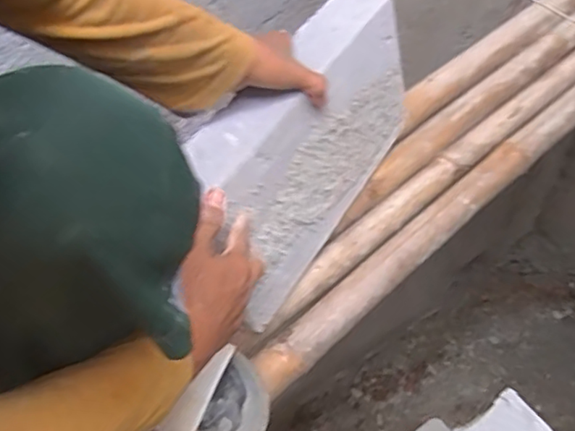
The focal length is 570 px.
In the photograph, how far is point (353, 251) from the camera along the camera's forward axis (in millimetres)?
723

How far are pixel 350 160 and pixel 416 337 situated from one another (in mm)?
1911

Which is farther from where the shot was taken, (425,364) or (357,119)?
(425,364)

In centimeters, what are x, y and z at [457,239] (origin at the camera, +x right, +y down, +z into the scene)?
(64.5, 8.9, 215.6)

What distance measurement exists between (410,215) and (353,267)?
113mm

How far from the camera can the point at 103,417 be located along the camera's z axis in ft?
1.132

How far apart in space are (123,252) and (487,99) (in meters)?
0.726

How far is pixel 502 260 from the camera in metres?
2.643

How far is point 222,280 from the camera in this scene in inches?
17.47

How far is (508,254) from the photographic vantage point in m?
2.623

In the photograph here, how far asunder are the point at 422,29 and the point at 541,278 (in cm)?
163.1

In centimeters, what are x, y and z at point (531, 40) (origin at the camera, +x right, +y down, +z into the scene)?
(40.4, -29.0, 92.7)

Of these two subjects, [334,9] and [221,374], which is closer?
[221,374]

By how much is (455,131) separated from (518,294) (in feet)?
6.325

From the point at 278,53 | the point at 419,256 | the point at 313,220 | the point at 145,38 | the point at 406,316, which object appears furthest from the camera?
the point at 406,316

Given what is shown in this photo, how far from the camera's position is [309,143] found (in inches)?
23.58

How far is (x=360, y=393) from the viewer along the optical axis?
229.3 cm

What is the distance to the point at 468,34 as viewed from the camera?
1.373 meters

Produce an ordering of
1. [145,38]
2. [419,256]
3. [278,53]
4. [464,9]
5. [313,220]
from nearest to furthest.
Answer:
[145,38] → [278,53] → [313,220] → [419,256] → [464,9]

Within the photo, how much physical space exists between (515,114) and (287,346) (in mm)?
493

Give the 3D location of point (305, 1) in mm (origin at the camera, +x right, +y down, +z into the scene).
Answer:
(32, -390, 1021)

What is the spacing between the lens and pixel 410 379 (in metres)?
2.342

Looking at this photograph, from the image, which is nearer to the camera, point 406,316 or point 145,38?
point 145,38
